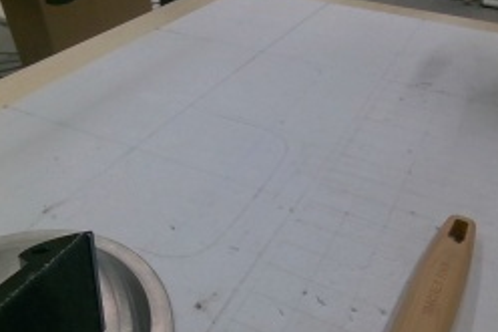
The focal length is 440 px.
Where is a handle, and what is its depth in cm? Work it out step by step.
Position in the image: (430, 298)
Opposite edges: (401, 299), (454, 316)
Apparent size = √((454 - 401)² + (316 - 299)²) = 56 px
Real size ≈ 2.4 cm
Depth = focal length × real size / apparent size = 440 × 2.4 / 56 = 18.9 cm
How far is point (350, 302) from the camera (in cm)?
21.5
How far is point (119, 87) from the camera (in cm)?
37.8
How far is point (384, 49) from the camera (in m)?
0.461
